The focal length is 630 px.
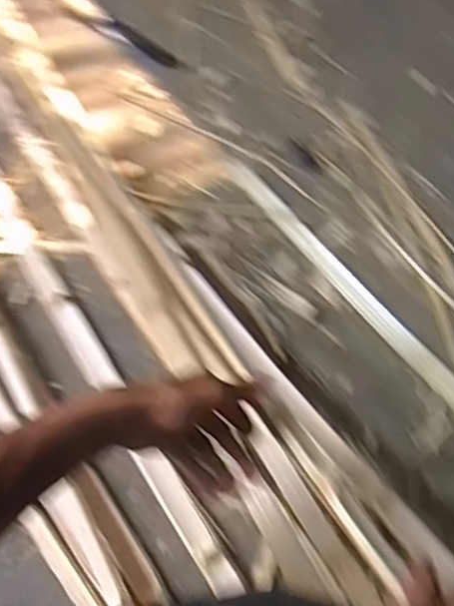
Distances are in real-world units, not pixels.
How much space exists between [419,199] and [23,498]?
2.170 ft

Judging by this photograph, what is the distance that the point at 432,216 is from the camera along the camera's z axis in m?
0.839

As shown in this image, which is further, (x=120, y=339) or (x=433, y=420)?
(x=120, y=339)

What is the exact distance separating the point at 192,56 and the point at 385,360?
1.948 feet

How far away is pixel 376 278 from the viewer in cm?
79.2

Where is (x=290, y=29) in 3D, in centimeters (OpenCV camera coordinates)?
(10.3, -44.7, 106.4)

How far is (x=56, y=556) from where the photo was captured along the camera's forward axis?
23.16 inches

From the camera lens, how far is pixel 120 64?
1016 mm

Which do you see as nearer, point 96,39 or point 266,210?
point 266,210

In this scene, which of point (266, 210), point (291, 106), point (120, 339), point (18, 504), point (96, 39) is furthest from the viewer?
point (96, 39)

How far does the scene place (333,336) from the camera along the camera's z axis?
74.6 centimetres

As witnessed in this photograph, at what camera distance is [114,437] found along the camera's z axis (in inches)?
15.76

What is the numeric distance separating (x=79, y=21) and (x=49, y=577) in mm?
885

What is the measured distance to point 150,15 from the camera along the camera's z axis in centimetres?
108.6

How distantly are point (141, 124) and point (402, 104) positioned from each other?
384mm

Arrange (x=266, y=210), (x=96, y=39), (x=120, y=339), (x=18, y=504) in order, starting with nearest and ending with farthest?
(x=18, y=504) → (x=120, y=339) → (x=266, y=210) → (x=96, y=39)

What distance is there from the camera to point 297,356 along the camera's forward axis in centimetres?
72.4

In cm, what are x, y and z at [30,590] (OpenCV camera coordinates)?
(-19.2, 28.1, 59.4)

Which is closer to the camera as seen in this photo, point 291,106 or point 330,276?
point 330,276

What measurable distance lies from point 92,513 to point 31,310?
286mm

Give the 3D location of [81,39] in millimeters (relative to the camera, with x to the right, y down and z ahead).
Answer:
(-240, -432, 1045)

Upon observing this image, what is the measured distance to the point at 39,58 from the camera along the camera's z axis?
0.957m

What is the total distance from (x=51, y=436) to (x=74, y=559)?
0.271 metres
